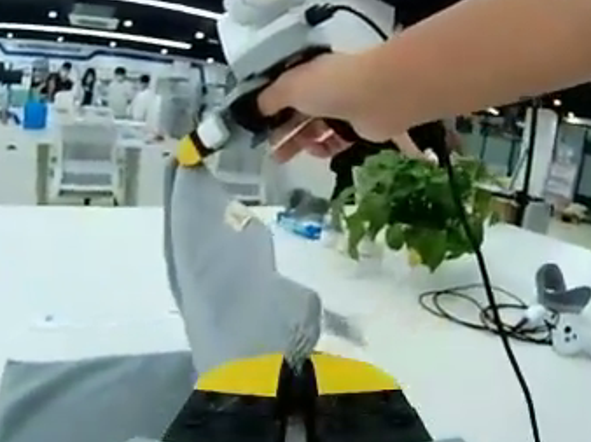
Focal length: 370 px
**Question:** Say the depth of the spot at pixel 429,383. Measure in inches. Round it. Say it as you would aloud.
**Answer:** eighteen inches

**Question:** From the camera, how far is the spot at pixel 518,250 in inches? Round it. Say it as you would aloud.
**Answer:** forty-eight inches

**Question:** Depth reading at the spot at pixel 525,268 in inches? Round it. Say it as you would aloud.
**Answer:** forty inches

